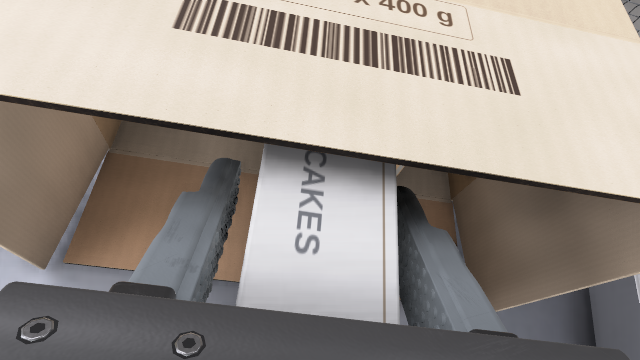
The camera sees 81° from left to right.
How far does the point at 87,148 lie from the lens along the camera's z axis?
0.760 feet

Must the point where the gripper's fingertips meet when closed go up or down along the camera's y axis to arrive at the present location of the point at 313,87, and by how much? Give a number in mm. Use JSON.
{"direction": "up", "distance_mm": 32}

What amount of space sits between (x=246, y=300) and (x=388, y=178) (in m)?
0.052

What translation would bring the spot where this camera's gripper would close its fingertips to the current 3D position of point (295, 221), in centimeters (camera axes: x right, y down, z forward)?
(-0.3, 0.5, -5.5)

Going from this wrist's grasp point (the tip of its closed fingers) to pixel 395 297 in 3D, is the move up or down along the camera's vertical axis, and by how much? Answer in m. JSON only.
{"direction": "down", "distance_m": 0.024}

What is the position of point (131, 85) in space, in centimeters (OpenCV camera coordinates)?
(-4.8, -2.4, 9.5)

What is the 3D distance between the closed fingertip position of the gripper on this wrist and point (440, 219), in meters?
0.163

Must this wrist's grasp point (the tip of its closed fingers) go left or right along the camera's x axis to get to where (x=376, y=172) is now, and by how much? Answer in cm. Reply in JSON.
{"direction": "right", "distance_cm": 2.0}

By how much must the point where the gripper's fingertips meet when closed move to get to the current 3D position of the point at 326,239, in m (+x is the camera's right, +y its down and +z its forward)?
(0.005, 0.010, -0.056)

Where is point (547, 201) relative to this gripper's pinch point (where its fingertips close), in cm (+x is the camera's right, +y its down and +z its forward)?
(12.3, 0.6, 4.5)

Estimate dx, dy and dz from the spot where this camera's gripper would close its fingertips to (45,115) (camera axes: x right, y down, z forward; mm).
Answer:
(-134, -38, 34)

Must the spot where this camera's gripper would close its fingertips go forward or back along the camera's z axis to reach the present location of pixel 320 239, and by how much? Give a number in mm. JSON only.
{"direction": "back", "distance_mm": 56}

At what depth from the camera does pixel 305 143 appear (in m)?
0.096

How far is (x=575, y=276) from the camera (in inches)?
6.99

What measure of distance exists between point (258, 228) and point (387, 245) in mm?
34

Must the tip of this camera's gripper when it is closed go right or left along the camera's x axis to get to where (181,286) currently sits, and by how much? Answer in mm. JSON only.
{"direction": "left", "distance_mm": 27}

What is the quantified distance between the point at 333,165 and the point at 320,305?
3.9 centimetres

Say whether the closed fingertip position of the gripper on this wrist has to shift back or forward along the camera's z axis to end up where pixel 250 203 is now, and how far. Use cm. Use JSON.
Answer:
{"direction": "forward", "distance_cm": 10.8}

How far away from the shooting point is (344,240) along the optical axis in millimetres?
98

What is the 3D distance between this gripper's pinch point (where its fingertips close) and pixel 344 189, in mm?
49
